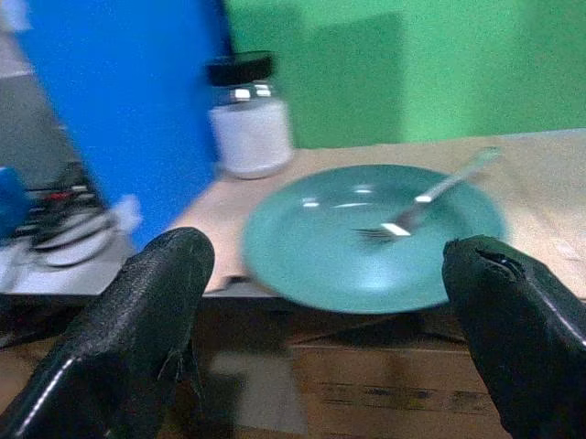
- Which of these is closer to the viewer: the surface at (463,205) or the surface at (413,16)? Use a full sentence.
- Looking at the surface at (463,205) and the surface at (413,16), what sits nearer the lens is the surface at (463,205).
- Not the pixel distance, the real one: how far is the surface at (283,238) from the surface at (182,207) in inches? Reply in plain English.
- Straight-line distance, the surface at (283,238) to the surface at (182,207): 6.8 in.
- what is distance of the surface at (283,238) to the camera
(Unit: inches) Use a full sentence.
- The photo places the surface at (283,238) at a depth of 14.3 in.
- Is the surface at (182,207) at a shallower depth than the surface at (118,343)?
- no
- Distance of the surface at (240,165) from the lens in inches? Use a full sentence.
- The surface at (240,165) sits 20.4 in from the camera.
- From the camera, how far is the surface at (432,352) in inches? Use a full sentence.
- In this image, the depth of the surface at (432,352) is roughly 18.4 in.
